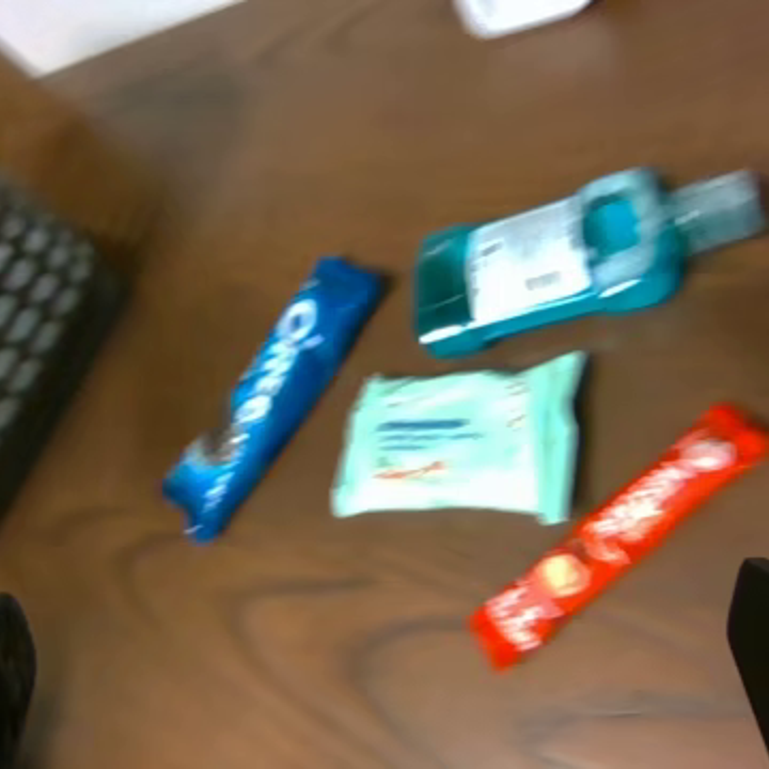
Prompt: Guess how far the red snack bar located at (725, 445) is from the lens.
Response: 29.1 cm.

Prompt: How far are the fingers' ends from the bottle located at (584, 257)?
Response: 27.8 cm.

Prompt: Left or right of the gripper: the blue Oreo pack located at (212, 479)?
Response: Left.

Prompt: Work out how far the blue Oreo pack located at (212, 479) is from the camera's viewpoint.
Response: 43.1 cm.

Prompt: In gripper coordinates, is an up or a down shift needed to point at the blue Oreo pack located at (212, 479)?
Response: Down.

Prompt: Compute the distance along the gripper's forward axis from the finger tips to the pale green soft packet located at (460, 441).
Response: 23.3 cm.

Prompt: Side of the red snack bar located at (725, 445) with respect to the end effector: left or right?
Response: Right.

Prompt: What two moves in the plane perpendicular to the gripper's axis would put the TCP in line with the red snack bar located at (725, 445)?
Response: 15.2 cm right, 7.4 cm down.

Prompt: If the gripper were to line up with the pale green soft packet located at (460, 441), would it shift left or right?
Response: Right.

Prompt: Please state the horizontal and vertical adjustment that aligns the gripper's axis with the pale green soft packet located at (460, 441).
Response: 4.8 cm right, 10.1 cm down.

